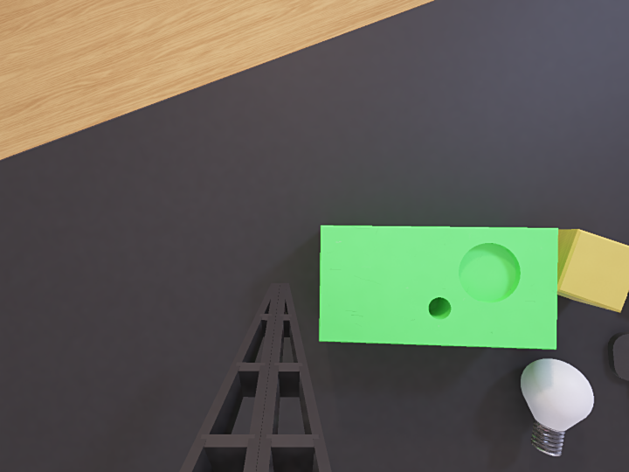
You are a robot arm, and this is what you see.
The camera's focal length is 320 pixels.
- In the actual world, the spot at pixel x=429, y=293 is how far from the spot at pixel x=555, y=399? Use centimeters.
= 8.6
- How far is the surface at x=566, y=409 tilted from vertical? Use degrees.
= 71
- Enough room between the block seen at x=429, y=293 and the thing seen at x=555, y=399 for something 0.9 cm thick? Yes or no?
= Yes.
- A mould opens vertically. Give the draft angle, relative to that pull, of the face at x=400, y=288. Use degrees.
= 90
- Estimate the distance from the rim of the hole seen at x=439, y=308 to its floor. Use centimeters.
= 1.9
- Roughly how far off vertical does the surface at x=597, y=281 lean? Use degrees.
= 90
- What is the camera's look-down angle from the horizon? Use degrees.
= 86
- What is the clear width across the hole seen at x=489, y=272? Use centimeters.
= 2.8
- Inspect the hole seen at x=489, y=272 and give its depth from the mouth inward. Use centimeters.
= 0.4
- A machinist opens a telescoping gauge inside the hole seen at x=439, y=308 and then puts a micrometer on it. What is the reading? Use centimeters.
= 1.1
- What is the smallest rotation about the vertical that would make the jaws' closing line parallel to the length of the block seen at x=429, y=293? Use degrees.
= 0
